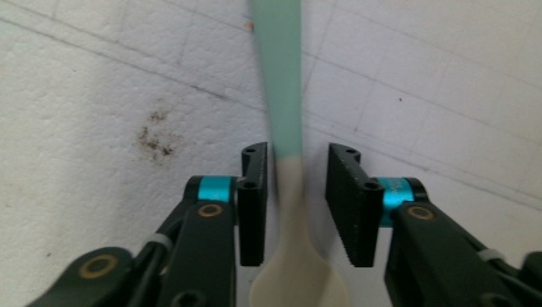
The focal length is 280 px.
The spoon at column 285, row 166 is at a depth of 10.3 cm.
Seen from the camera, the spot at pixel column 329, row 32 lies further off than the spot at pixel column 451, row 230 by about 4.0 cm.
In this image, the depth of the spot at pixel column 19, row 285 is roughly 11.5 cm.
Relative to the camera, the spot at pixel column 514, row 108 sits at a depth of 10.7 cm.
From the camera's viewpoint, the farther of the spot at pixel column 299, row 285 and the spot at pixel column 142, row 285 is the spot at pixel column 299, row 285.
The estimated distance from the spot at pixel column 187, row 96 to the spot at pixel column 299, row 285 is 8.1 cm.
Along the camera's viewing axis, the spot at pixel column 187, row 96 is 10.4 cm out.
